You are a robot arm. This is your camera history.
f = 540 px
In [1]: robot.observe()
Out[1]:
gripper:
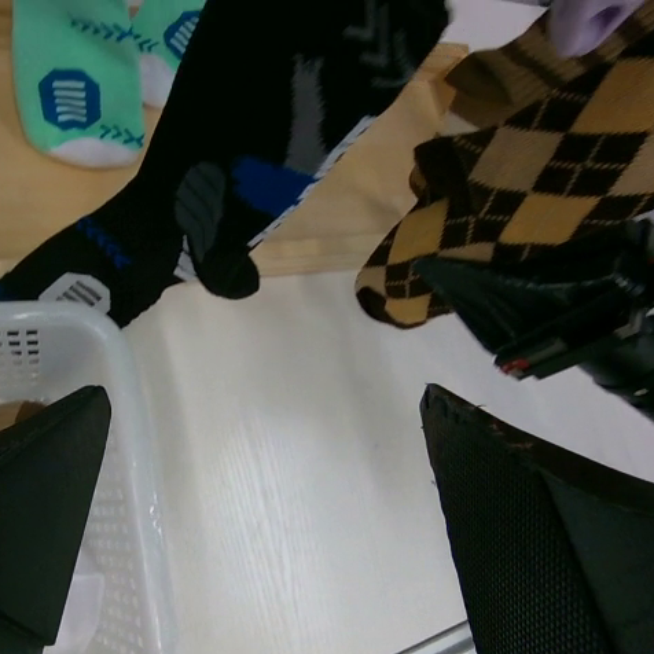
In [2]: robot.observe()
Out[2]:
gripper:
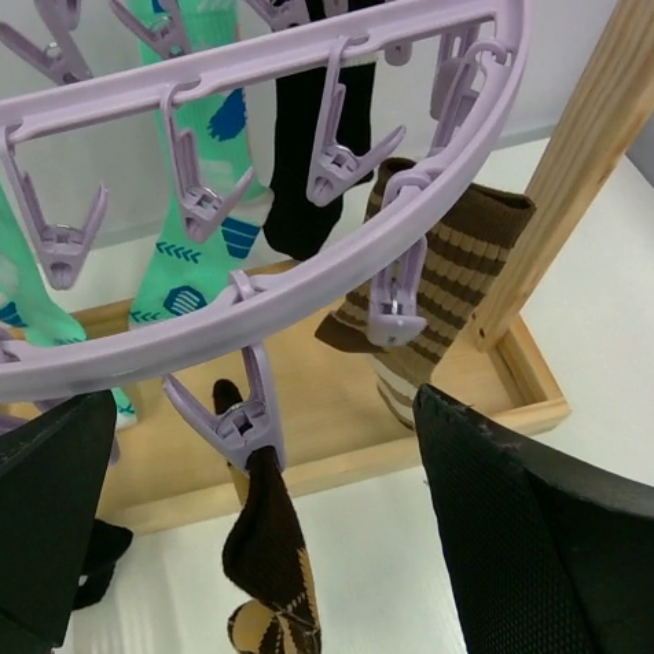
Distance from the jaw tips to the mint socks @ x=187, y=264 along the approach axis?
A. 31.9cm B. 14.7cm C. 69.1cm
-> A
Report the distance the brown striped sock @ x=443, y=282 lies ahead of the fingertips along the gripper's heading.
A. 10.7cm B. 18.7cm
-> A
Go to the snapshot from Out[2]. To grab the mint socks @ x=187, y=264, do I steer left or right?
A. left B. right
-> A
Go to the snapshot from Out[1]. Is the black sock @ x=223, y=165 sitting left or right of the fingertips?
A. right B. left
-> B
